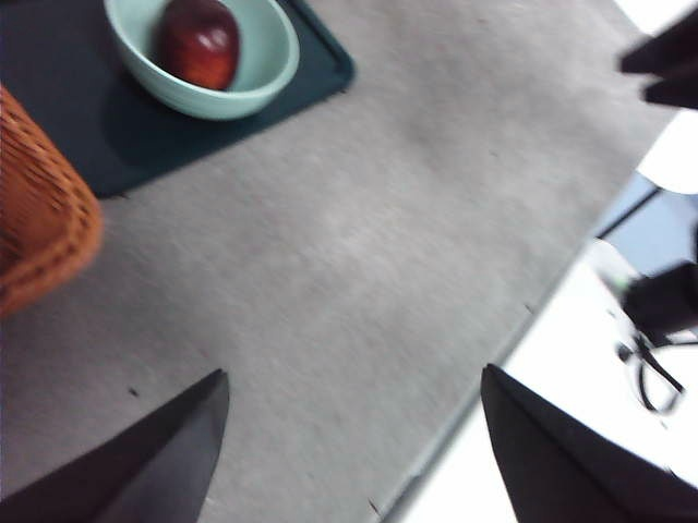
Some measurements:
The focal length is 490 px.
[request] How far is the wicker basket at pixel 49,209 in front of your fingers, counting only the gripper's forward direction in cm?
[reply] 13.4cm
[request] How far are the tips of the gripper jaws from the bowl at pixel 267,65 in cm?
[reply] 30.9cm
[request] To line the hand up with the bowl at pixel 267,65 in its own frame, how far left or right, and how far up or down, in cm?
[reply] 6.7cm left, 7.9cm up
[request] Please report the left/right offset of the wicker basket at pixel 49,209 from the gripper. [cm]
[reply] 15.3cm left
